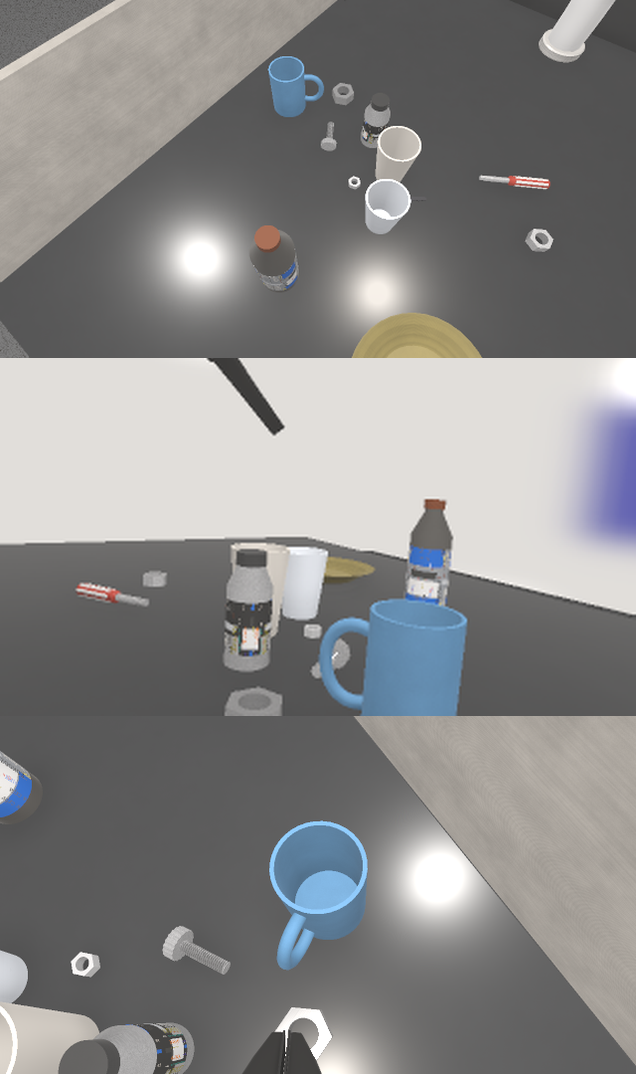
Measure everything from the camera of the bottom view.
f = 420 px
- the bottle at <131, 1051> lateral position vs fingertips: left 0.11 m
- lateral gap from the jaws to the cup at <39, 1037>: left 0.18 m
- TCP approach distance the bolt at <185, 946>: 0.19 m
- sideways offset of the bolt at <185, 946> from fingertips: left 0.10 m
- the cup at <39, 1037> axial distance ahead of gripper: 0.11 m
